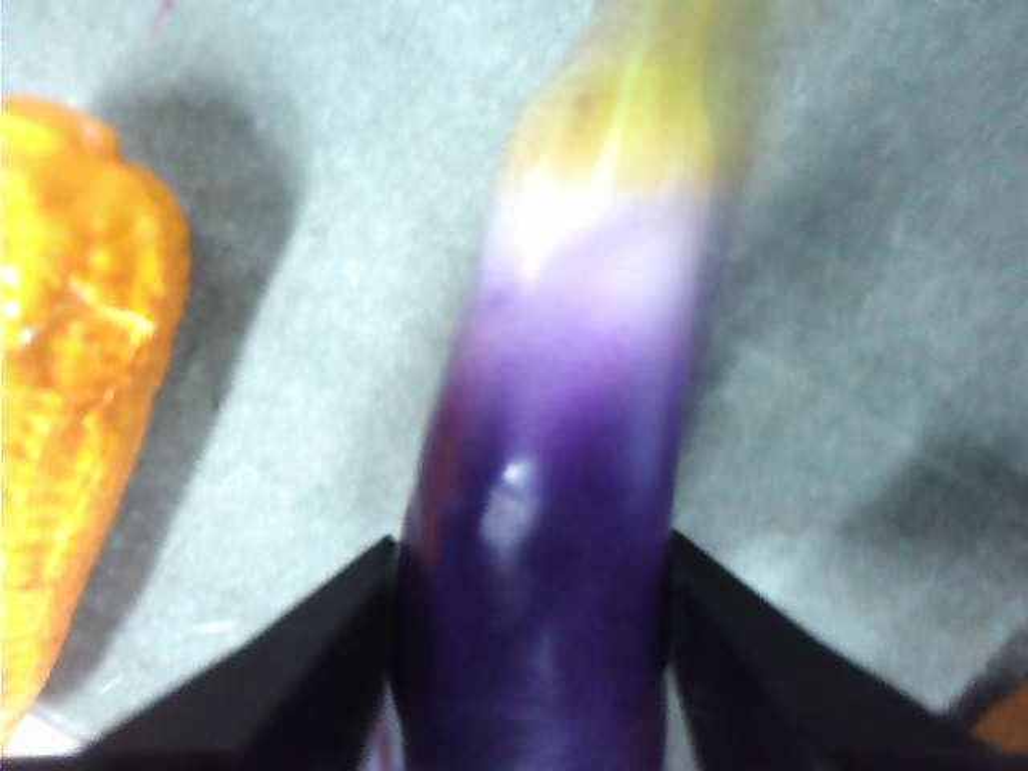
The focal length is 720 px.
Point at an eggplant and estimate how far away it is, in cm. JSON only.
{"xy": [546, 530], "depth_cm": 9.2}
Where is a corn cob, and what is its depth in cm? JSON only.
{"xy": [65, 371], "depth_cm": 10.8}
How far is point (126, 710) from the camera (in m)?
0.156
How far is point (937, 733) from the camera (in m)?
0.067
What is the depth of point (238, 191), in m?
0.128
